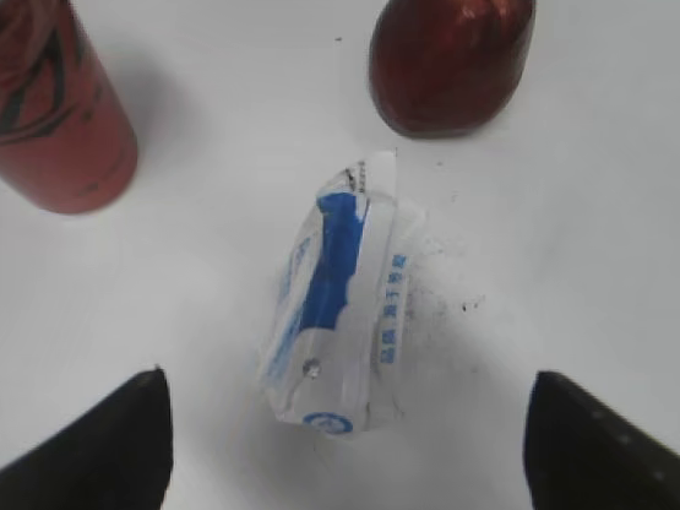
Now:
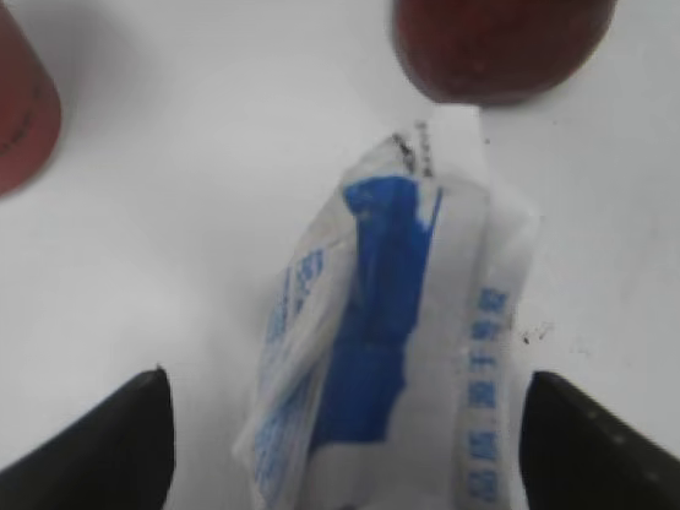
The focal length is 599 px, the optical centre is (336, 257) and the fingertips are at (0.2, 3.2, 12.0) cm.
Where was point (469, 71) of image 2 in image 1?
[420, 116]
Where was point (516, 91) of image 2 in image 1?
[456, 128]
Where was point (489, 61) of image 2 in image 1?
[432, 109]
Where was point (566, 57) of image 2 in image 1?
[488, 104]
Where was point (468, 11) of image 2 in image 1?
[414, 76]
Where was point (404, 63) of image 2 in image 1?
[379, 109]
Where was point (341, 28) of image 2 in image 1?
[333, 84]
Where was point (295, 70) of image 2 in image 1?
[299, 115]
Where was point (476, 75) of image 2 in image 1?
[425, 118]
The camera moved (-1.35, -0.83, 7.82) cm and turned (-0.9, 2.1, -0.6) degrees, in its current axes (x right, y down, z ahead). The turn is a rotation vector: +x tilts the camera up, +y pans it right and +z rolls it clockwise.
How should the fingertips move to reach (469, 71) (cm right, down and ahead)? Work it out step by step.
In image 1: (420, 116)
Lens distortion: small
Corrected for the turn = (420, 116) rotated by (0.9, -2.1, 0.6) degrees = (400, 107)
Shift in x = 400 - 469 = -69 px
Pixels from centre = 400 - 336 = 64 px
Depth = (focal length · move right - pixels from centre · move ahead) / shift = (599 · (-1.35) - 64 · 7.82) / (-69) = (-808.65 - 500.48) / (-69) = -1309.13 / (-69) = 19.0 cm
Right of the camera = (x - centre x) · depth / focal length = (469 - 336) · 19.0 / 599 = 4.2 cm
Down from the camera = (y - centre y) · depth / focal length = (71 - 257) · 19.0 / 599 = -5.9 cm
From the fingertips = (right, down, depth) - fingertips = (4.2, -5.9, 19.0) - (0.2, 3.2, 12.0) = (4.0, -9.1, 7.0) cm
Between the fingers? no
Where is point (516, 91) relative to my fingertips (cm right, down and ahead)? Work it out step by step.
In image 1: (456, 128)
Lens distortion: small
Corrected for the turn = (456, 128) rotated by (0.9, -2.1, 0.6) degrees = (435, 120)
Shift in x = 435 - 516 = -81 px
Pixels from centre = 435 - 336 = 99 px
Depth = (focal length · move right - pixels from centre · move ahead) / shift = (599 · (-1.35) - 99 · 7.82) / (-81) = (-808.65 - 774.18) / (-81) = -1582.83 / (-81) = 19.5 cm
Right of the camera = (x - centre x) · depth / focal length = (516 - 336) · 19.5 / 599 = 5.9 cm
Down from the camera = (y - centre y) · depth / focal length = (91 - 257) · 19.5 / 599 = -5.4 cm
From the fingertips = (right, down, depth) - fingertips = (5.9, -5.4, 19.5) - (0.2, 3.2, 12.0) = (5.7, -8.6, 7.5) cm
Between the fingers? no
